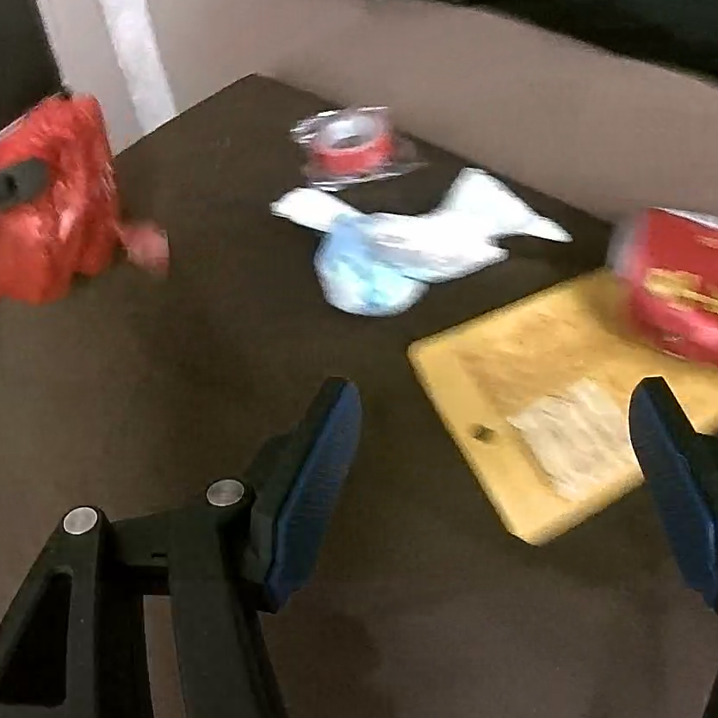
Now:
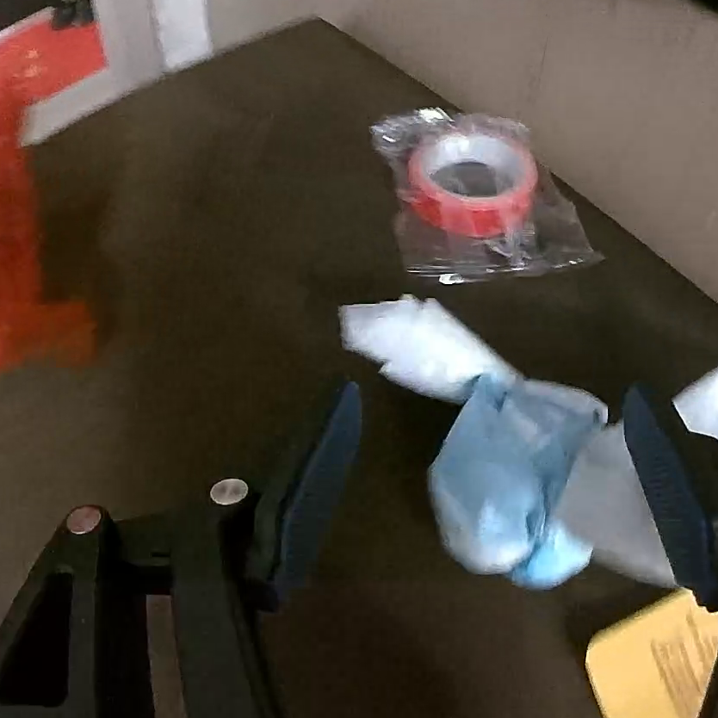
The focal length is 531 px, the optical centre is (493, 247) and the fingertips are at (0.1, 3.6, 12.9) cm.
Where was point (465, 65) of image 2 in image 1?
[345, 80]
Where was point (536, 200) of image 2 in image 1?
[389, 144]
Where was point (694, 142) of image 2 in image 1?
[470, 82]
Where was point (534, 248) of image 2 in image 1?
[386, 166]
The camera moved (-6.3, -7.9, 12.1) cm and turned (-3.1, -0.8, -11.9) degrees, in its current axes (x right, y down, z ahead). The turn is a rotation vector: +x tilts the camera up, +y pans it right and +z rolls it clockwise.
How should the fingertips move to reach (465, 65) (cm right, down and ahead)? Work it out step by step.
Match in image 1: (345, 80)
Lens distortion: too large to triangulate
Depth by eye ≈ 25.5 cm
Right of the camera ≈ -1.4 cm
Down from the camera ≈ -9.1 cm
From the fingertips = (right, down, depth) − fingertips = (-1.4, -9.1, 25.5) − (0.1, 3.6, 12.9) = (-1.5, -12.7, 12.6) cm
Would the fingertips close on that exact spot? no
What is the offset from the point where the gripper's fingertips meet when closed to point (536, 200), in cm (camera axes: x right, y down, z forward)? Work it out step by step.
Match in image 1: (389, 144)
Lens distortion: small
Corrected for the turn = (389, 144) rotated by (3.1, 0.8, 11.9) degrees = (422, 96)
Disparity in x = 422 − 536 = -114 px
Pixels from centre = 422 − 493 = -71 px
Depth = (focal length × move right − pixels from centre × move ahead) ÷ disparity = (531 × (-6.3) − (-71) × 12.1) ÷ (-114) = (-3345.3 − (-859.1)) ÷ (-114) = -2486.2 ÷ (-114) = 21.8 cm
Right of the camera = (x − centre x) × depth ÷ focal length = (536 − 493) × 21.8 ÷ 531 = 1.8 cm
Down from the camera = (y − centre y) × depth ÷ focal length = (200 − 247) × 21.8 ÷ 531 = -1.9 cm
From the fingertips = (right, down, depth) − fingertips = (1.8, -1.9, 21.8) − (0.1, 3.6, 12.9) = (1.7, -5.5, 8.9) cm
Would the fingertips close on that exact spot? no
